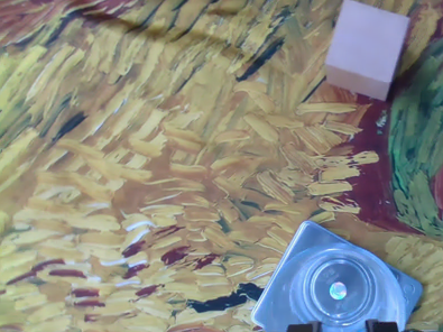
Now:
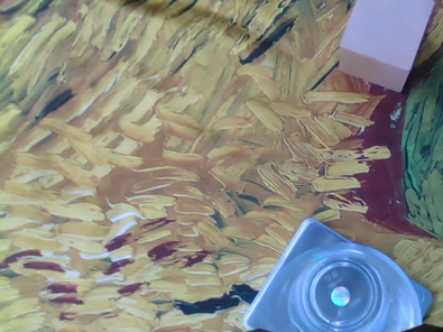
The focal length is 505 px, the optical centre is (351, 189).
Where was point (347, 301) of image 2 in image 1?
[344, 295]
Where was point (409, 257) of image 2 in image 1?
[400, 252]
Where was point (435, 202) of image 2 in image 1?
[422, 201]
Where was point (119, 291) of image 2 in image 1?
[137, 293]
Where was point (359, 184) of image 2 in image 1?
[351, 187]
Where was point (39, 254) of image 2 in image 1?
[63, 262]
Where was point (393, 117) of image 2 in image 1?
[379, 124]
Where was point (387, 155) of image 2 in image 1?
[375, 159]
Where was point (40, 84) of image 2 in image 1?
[55, 108]
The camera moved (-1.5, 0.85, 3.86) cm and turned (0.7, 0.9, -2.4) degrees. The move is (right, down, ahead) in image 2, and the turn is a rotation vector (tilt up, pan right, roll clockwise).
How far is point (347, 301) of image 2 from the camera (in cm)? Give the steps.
In image 1: (344, 295)
Lens distortion: small
Without the rotation = (344, 295) rotated by (-0.7, -0.9, 2.4) degrees = (331, 301)
Parallax in x = 331 - 347 = -16 px
Pixels from centre = 331 - 351 = -20 px
Depth = (focal length · move right - pixels from centre · move ahead) / parallax = (505 · (-1.5) - (-20) · 3.86) / (-16) = (-757.5 - (-77.2)) / (-16) = -680.3 / (-16) = 42.5 cm
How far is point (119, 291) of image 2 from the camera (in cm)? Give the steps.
In image 1: (137, 293)
Lens distortion: small
Without the rotation = (137, 293) rotated by (-0.7, -0.9, 2.4) degrees = (123, 291)
Parallax in x = 123 - 119 = 4 px, too small to triangulate
Depth ≈ 42.9 cm
